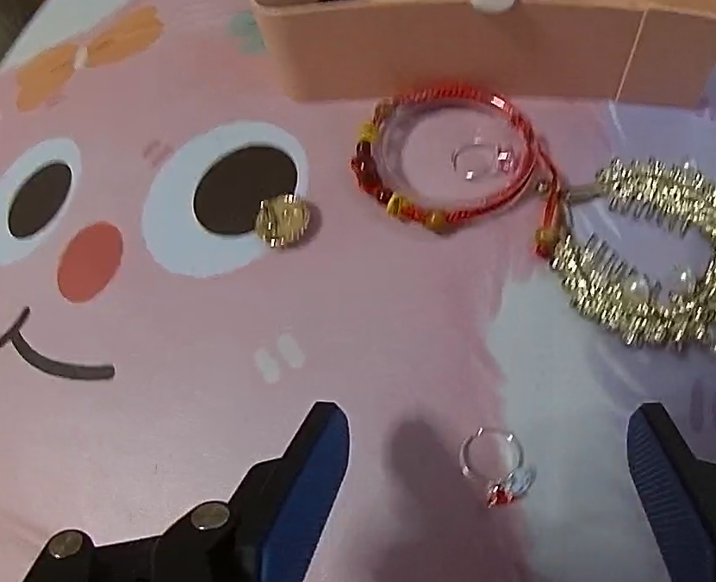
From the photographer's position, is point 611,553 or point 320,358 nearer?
point 611,553

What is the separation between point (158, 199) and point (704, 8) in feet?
0.746

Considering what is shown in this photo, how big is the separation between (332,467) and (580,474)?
7.1cm

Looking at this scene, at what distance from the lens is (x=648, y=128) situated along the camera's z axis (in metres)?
0.176

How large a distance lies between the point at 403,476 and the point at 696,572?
0.288ft

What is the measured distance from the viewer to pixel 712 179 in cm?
16.1

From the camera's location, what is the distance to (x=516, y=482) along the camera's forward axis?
0.438ft

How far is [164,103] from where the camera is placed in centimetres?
22.4

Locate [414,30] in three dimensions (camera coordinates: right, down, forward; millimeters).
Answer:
(16, -90, 167)

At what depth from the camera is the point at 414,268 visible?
167 mm

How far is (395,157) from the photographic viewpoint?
0.611ft

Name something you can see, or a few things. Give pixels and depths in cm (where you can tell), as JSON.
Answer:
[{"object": "gold necklace", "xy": [657, 255]}, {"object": "gold ring", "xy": [283, 221]}, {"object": "red cord bracelet", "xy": [451, 160]}, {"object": "pink box", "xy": [485, 57], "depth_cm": 17.5}, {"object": "clear ring", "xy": [498, 462]}]

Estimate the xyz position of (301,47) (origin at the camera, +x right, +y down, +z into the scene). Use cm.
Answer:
(-2.4, -8.7, 17.9)

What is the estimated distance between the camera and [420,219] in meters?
0.168

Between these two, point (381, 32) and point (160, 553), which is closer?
point (160, 553)

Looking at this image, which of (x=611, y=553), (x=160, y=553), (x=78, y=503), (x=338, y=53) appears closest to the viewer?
(x=160, y=553)

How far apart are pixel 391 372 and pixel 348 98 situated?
0.112 m

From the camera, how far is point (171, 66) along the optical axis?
0.236 metres
